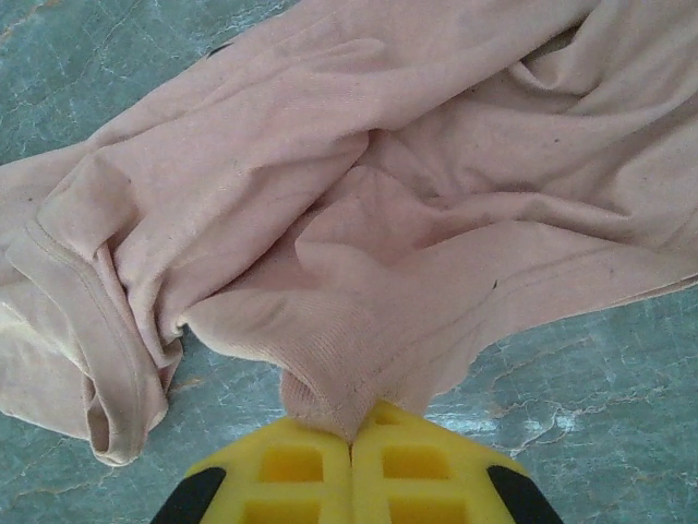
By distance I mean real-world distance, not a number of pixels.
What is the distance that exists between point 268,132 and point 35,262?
0.588 ft

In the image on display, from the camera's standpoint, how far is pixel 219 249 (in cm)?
23.5

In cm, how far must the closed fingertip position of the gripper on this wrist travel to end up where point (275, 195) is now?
15.4

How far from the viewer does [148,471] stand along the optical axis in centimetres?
29.8

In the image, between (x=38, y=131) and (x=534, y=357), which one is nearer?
(x=534, y=357)

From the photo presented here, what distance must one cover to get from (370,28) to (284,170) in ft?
0.286

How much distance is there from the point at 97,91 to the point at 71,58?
0.028m

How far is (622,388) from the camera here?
0.231m

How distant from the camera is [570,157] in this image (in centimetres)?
22.1

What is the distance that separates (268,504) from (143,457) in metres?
0.295

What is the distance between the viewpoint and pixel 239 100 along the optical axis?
0.717 ft

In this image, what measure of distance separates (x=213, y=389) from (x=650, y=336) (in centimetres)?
26.1

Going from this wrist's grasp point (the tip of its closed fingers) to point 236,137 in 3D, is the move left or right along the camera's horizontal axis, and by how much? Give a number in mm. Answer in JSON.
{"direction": "left", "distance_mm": 61}

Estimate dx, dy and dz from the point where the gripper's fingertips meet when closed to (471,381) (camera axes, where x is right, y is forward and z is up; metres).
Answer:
(0.068, 0.153, -0.036)

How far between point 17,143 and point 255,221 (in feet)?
0.649

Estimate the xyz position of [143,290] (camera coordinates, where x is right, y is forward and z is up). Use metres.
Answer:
(-0.123, 0.249, -0.019)

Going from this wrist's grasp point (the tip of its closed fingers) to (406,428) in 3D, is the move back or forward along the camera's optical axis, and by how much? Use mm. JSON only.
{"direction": "back", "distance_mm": 17}

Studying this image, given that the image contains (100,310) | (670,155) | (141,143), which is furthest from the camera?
(100,310)

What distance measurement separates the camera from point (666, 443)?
22.9 cm

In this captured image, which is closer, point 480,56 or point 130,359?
point 480,56

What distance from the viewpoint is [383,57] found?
22.3cm

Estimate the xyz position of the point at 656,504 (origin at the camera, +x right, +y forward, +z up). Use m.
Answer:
(0.167, 0.234, -0.136)

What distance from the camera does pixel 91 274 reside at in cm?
26.0

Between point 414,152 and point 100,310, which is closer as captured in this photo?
point 414,152

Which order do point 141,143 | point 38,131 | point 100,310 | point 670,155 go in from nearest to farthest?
1. point 670,155
2. point 141,143
3. point 100,310
4. point 38,131

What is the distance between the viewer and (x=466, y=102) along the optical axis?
8.85 inches

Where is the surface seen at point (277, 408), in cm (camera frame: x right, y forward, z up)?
(-4.9, 27.3, -9.6)
